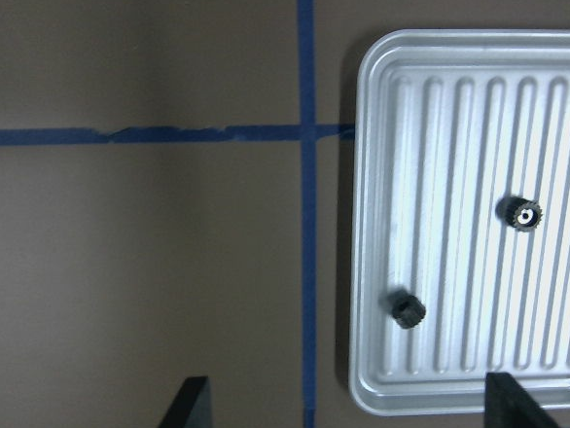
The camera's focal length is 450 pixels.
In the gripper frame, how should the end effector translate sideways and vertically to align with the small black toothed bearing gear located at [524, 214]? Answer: right by 130 mm and up by 47 mm
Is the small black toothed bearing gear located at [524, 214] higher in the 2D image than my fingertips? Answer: yes
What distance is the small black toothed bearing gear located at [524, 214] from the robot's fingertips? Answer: 203 mm
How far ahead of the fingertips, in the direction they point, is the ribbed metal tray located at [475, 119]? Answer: 143 mm
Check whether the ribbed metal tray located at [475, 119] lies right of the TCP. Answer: yes
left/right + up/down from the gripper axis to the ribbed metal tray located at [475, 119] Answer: right by 93 mm and up by 108 mm
